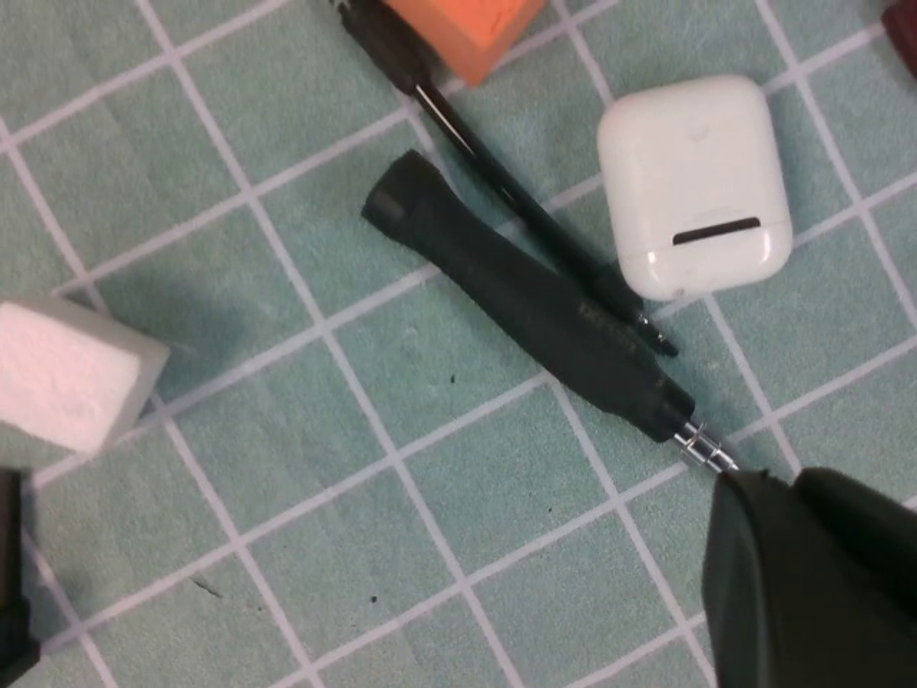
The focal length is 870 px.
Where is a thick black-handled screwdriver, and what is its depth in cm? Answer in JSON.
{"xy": [546, 308], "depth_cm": 21.7}
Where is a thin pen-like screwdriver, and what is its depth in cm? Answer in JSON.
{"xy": [502, 185], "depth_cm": 23.0}
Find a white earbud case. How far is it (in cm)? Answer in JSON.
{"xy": [695, 185], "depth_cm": 21.8}
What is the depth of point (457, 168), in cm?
23.3
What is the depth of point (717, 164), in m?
0.218
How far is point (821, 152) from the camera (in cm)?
23.8
